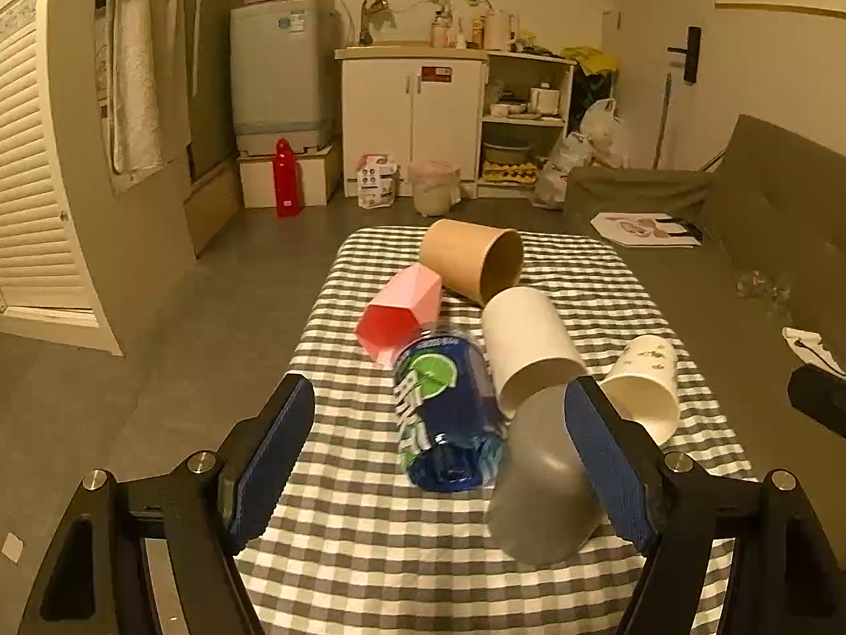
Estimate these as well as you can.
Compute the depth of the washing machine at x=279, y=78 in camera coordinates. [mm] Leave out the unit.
1684
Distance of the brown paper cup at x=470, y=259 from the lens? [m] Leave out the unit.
0.397
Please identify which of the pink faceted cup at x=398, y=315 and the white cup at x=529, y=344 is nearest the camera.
white cup
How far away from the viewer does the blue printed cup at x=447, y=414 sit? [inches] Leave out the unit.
9.0
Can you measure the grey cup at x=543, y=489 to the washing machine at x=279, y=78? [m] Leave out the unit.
2.017
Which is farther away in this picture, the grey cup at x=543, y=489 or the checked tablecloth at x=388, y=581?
checked tablecloth
